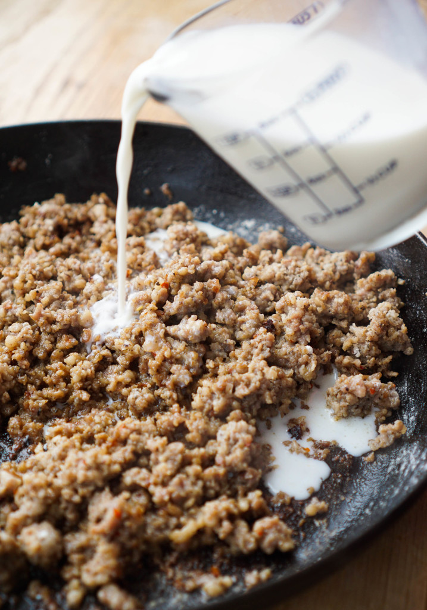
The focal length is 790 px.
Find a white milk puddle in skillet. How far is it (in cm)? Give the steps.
Position in the image: (320, 429)
Opposite edges: (268, 487), (373, 413)
Span in the image = √((373 - 268)² + (487 - 413)²) = 128 px
Physical span ≈ 6.8 cm
Distance = focal length · physical span / span in the image = 790 · 6.8 / 128 = 42.0 cm
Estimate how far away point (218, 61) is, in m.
0.351
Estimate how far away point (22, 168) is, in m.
0.516
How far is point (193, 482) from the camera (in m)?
0.377
